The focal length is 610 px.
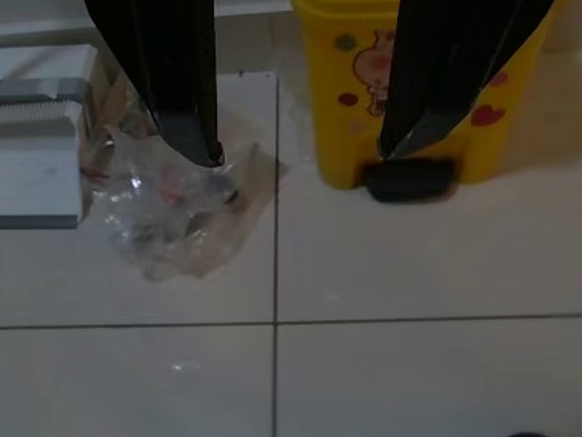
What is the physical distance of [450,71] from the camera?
81 millimetres

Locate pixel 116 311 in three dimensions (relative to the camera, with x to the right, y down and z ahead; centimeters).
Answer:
(-19.7, 10.5, 67.2)

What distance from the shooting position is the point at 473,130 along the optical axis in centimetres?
64.6

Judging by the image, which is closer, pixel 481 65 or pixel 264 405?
pixel 481 65

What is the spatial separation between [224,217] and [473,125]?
0.294 meters

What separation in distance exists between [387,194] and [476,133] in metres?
0.123

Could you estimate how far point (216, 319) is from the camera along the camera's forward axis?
2.164 ft

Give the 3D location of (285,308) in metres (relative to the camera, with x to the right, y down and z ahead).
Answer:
(-0.007, 0.099, 0.667)

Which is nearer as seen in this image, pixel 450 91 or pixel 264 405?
pixel 450 91

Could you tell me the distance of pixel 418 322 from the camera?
65.6 cm

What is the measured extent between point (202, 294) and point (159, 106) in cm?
60.4

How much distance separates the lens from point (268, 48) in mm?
840

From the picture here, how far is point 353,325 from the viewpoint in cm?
65.7

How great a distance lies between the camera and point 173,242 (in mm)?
690

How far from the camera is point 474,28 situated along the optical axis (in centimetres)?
7.5

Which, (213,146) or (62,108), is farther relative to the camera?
(62,108)

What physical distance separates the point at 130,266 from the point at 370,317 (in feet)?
0.915

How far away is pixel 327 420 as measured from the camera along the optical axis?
0.613 m

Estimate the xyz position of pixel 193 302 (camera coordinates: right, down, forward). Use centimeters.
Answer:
(-10.9, 9.3, 66.9)

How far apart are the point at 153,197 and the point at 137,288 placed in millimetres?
107

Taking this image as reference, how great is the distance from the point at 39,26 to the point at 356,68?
48.4 centimetres
